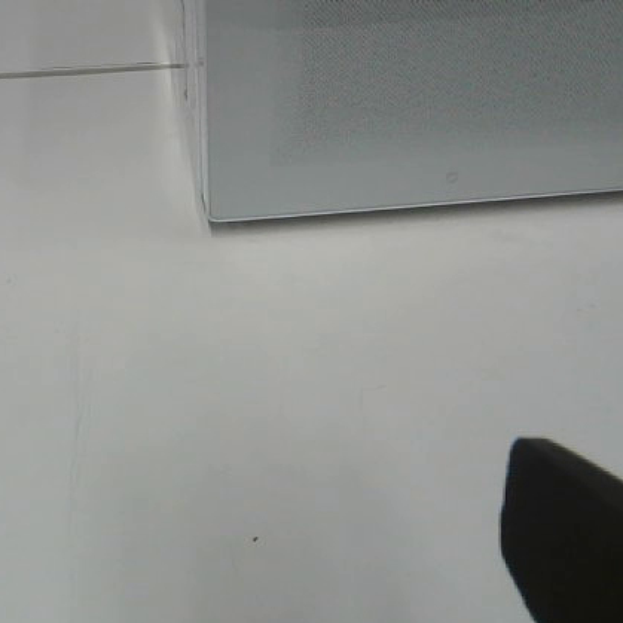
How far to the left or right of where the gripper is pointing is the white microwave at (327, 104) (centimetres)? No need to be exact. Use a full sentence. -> Measured sideways from the fingers, the position of the white microwave at (327, 104) is 8 cm to the right.
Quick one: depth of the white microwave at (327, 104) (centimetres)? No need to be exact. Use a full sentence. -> From where the picture was taken, the white microwave at (327, 104) is about 47 cm away.
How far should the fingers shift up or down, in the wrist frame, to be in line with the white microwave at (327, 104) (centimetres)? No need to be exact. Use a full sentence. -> From the hand camera's perspective, the white microwave at (327, 104) is offset from the gripper centerline by 4 cm up.
